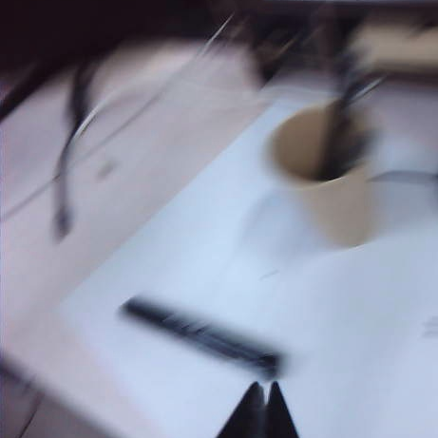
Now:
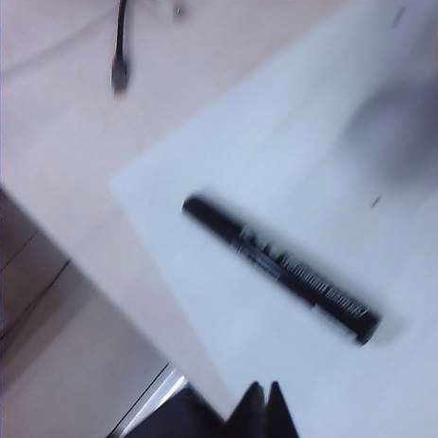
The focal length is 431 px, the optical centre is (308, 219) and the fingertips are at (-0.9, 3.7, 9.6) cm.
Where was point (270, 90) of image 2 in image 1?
[181, 214]
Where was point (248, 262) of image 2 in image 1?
[177, 341]
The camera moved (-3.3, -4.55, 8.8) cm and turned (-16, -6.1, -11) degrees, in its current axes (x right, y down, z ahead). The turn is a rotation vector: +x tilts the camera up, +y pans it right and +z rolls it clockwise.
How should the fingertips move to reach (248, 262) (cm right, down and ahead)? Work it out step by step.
Match in image 1: (177, 341)
Lens distortion: small
Without the rotation = (177, 341) rotated by (16, 6.1, 11) degrees = (221, 195)
Parallax in y = 195 − 262 = -67 px
Pixels from centre = 195 − 219 = -24 px
Depth = (focal length × move down − pixels from centre × move ahead) ÷ parallax = (431 × (-4.55) − (-24) × 8.8) ÷ (-67) = (-1961.05 − (-211.2)) ÷ (-67) = -1749.85 ÷ (-67) = 26.1 cm
Right of the camera = (x − centre x) × depth ÷ focal length = (248 − 308) × 26.1 ÷ 431 = -3.6 cm
Down from the camera = (y − centre y) × depth ÷ focal length = (262 − 219) × 26.1 ÷ 431 = 2.6 cm
From the fingertips = (right, down, depth) − fingertips = (-3.6, 2.6, 26.1) − (-0.9, 3.7, 9.6) = (-2.7, -1.1, 16.5) cm
Between the fingers? no
